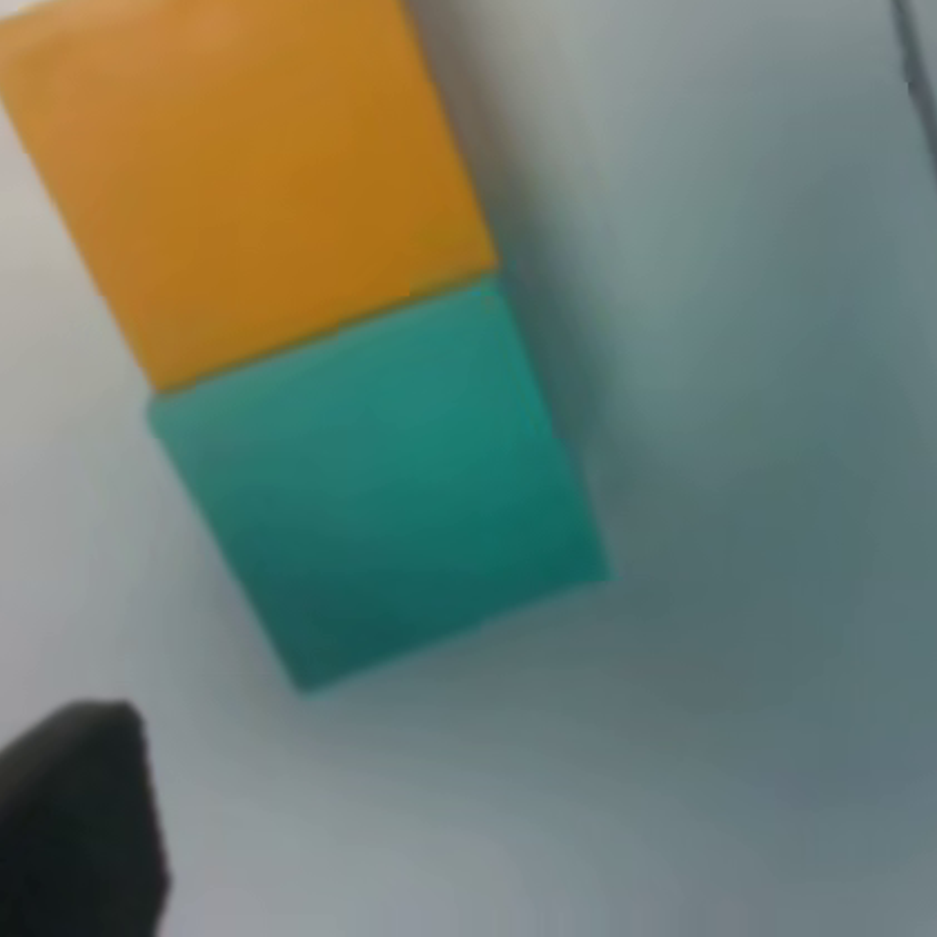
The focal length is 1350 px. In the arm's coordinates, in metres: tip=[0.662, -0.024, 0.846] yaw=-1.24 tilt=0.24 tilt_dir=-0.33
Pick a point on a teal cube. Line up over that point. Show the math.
Teal cube: pixel (379, 475)
Going straight down, the gripper lands at: (571, 556)
Gap right in the picture: about -0.024 m
Gap up in the picture: about 0.013 m
Picture right, in the arm's axes = (cos(yaw), sin(yaw)) = (cos(-1.24), sin(-1.24)) = (0.325, -0.946)
Picture up, in the arm's axes = (-sin(yaw), cos(yaw)) = (0.946, 0.325)
Move = gap right * picture right + gap up * picture up = -0.024 * (0.325, -0.946) + 0.013 * (0.946, 0.325) = (0.004, 0.027) m
New position = tip + move = (0.662, -0.024) + (0.004, 0.027) = (0.666, 0.003) m
Length of the move = sqrt(0.004^2 + 0.027^2) = 0.027 m
Lined up before the move (within 0.02 m)? 0.027 >= 0.02, so no
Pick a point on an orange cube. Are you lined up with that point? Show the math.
Orange cube: pixel (230, 119)
Going straight down, the gripper lands at: (571, 556)
Gap right in the picture: about -0.039 m
Gap up in the picture: about 0.053 m
Picture right, in the arm's axes = (cos(yaw), sin(yaw)) = (cos(-1.24), sin(-1.24)) = (0.325, -0.946)
Picture up, in the arm's axes = (-sin(yaw), cos(yaw)) = (0.946, 0.325)
Move = gap right * picture right + gap up * picture up = -0.039 * (0.325, -0.946) + 0.053 * (0.946, 0.325) = (0.037, 0.054) m
New position = tip + move = (0.662, -0.024) + (0.037, 0.054) = (0.699, 0.030) m
Length of the move = sqrt(0.037^2 + 0.054^2) = 0.065 m
Lined up (within 0.02 m)? 0.065 >= 0.02, so no
